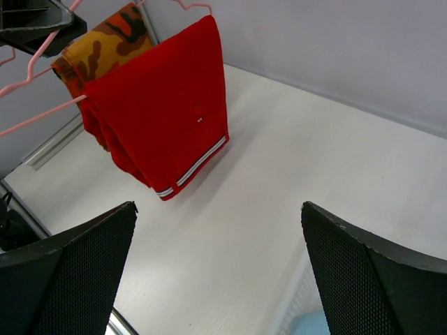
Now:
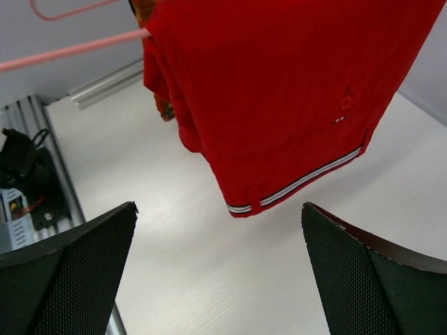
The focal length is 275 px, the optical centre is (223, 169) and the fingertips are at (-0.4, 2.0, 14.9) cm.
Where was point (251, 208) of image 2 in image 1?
[173, 189]
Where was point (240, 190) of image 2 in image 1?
[160, 177]
